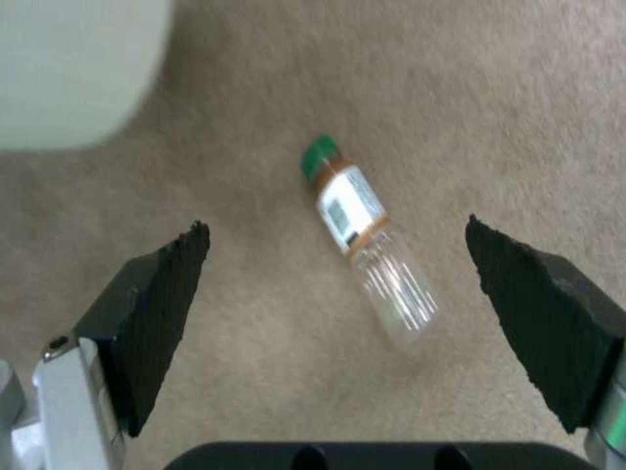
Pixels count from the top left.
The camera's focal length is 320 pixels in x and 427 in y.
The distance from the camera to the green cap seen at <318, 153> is 0.304 m.
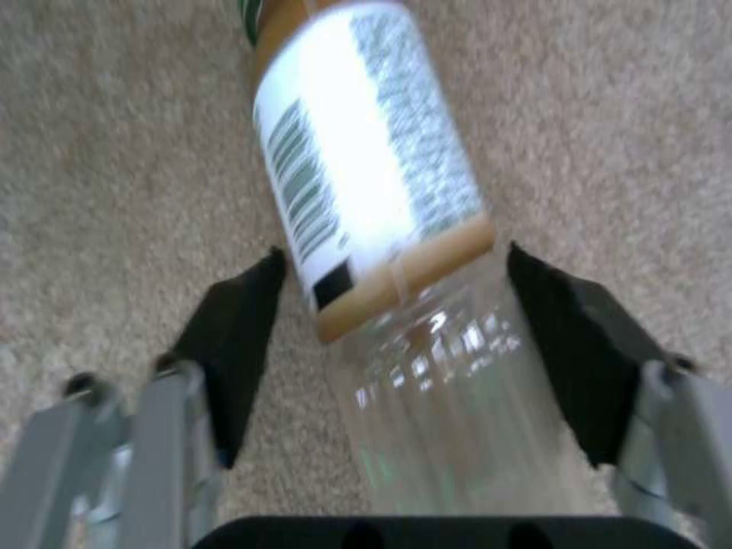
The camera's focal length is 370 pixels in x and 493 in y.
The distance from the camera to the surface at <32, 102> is 0.131 m.
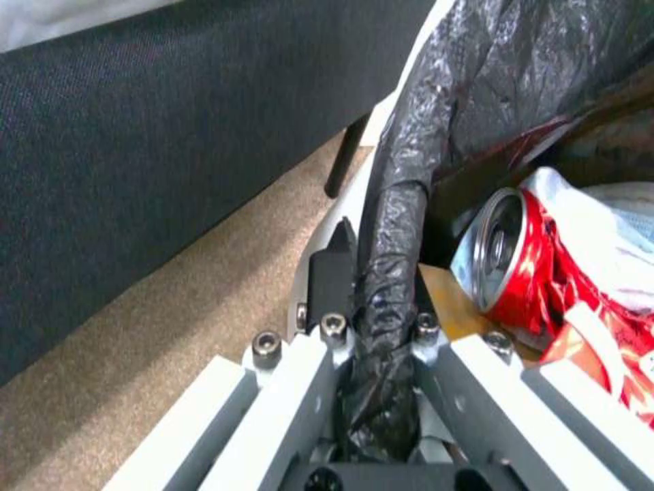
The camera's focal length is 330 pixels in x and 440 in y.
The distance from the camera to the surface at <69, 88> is 0.123 m.
